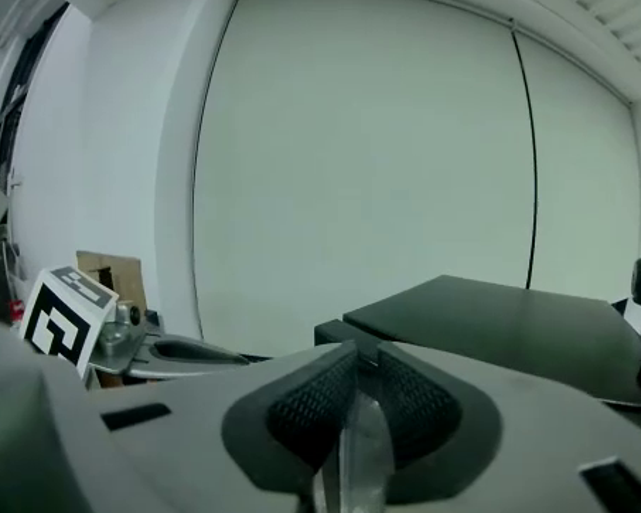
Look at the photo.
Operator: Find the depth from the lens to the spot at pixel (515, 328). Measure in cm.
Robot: 19.5 centimetres
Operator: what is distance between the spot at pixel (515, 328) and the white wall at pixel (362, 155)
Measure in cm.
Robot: 85.0 centimetres
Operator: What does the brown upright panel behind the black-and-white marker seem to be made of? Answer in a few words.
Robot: Cardboard or wood
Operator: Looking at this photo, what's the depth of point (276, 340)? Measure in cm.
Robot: 104.3 centimetres
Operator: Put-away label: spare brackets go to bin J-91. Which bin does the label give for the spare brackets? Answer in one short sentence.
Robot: The spare brackets go to bin J-91.
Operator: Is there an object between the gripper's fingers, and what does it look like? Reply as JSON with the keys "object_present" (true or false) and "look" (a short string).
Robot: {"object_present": true, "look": "shiny, greyish, translucent or metallic item"}
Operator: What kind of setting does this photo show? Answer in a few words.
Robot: Indoor room with pale walls
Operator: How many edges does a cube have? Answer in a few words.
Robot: Twelve edges
